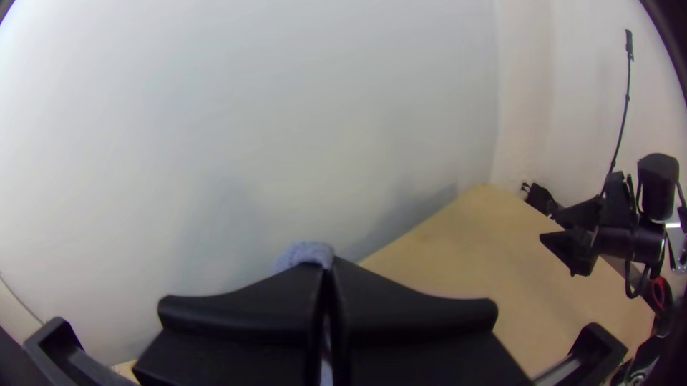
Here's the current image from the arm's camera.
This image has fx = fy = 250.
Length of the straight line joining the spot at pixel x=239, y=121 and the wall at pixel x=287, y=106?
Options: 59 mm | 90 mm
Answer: 90 mm
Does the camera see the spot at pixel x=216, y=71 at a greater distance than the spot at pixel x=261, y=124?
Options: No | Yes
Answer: No
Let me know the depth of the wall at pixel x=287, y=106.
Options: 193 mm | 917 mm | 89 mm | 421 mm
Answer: 421 mm
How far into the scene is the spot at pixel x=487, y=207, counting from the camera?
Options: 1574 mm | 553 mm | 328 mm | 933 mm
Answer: 553 mm
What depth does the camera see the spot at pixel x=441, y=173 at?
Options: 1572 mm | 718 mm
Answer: 718 mm
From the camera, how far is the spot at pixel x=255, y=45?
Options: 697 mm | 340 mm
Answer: 340 mm
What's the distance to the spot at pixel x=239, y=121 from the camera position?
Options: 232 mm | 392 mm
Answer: 392 mm
